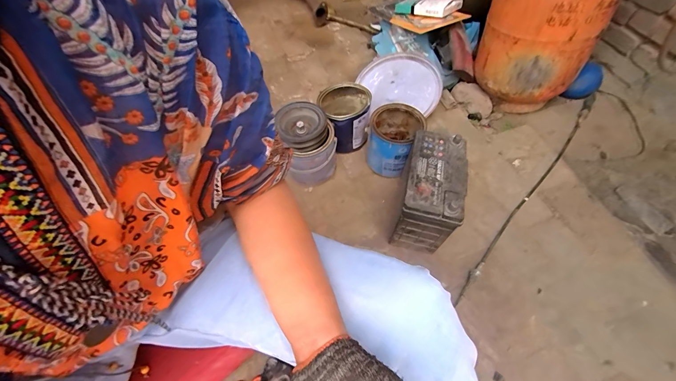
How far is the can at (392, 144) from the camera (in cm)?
85.0
